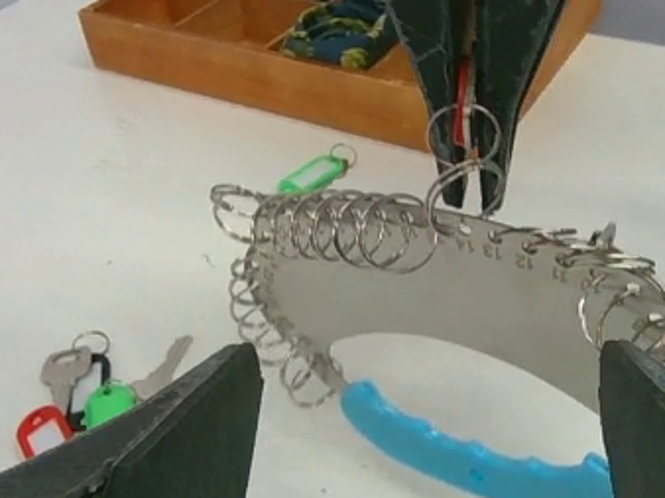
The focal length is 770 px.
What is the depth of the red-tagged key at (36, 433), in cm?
33.4
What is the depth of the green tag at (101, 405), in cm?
33.2
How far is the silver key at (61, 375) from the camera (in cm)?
37.8
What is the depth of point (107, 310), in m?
0.417
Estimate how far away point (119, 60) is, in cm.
60.1
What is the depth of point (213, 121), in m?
0.560
